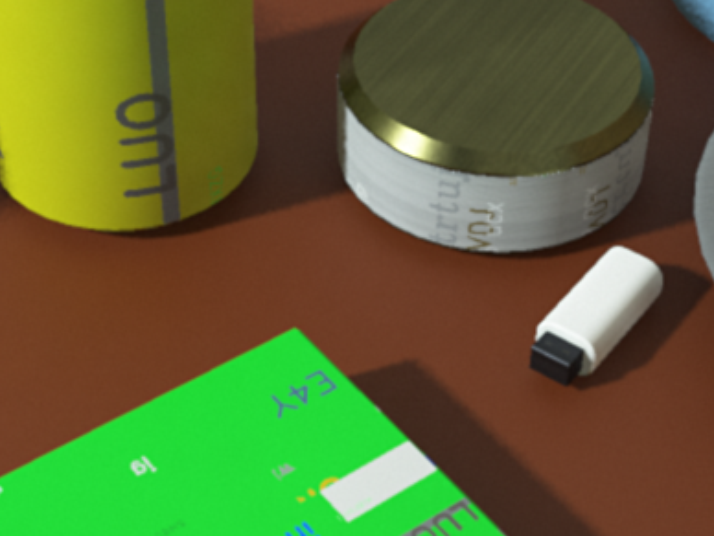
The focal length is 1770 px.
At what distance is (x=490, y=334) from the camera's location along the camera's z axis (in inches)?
17.53

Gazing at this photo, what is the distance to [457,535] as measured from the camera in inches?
14.64

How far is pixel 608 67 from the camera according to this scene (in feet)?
1.540

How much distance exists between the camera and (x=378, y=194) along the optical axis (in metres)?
0.466
